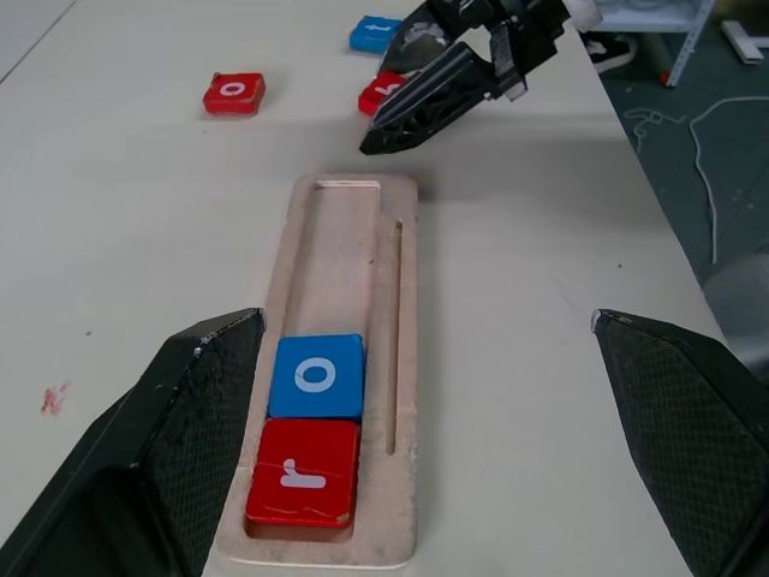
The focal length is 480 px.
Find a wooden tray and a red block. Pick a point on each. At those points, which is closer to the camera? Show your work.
Wooden tray: at (345, 263), depth ≈ 19.6 cm
Red block: at (233, 93), depth ≈ 25.9 cm
Comparison: 19.6 < 25.9
Answer: wooden tray
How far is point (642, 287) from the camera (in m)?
0.194
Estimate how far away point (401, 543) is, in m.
0.136
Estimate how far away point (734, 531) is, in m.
0.062
